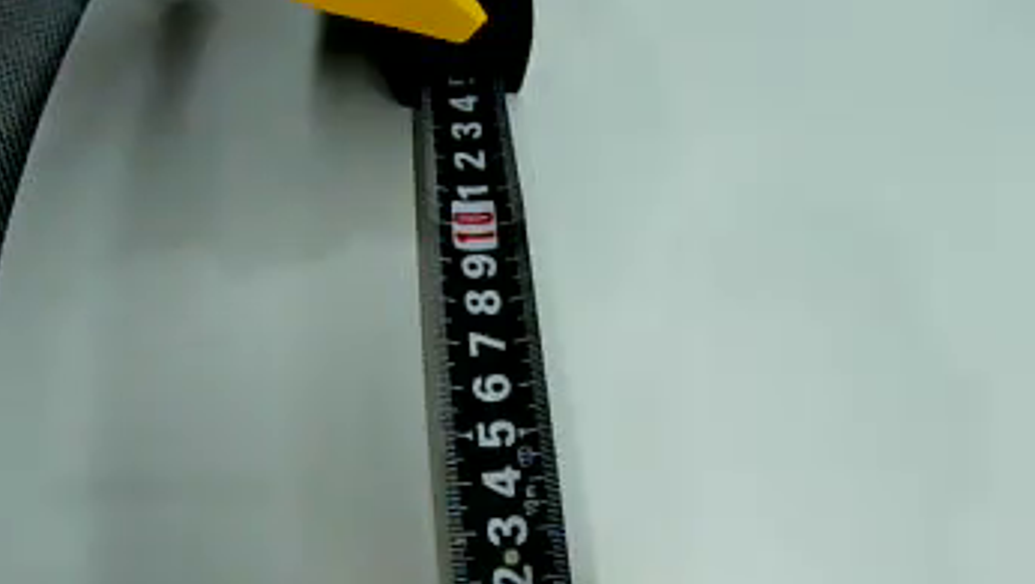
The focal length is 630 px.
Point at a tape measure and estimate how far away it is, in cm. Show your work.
Position in the image: (495, 450)
Edge pixels: (433, 388), (543, 375)
Span in pixels = √((543 - 433)² + (388 - 375)²) = 111 px
Real span ≈ 2.2 cm
Distance from the camera = focal length × real span / span in pixels = 630 × 2.2 / 111 = 12.5 cm
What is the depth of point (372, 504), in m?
0.14
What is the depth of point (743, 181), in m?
0.16
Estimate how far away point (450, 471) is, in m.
0.12
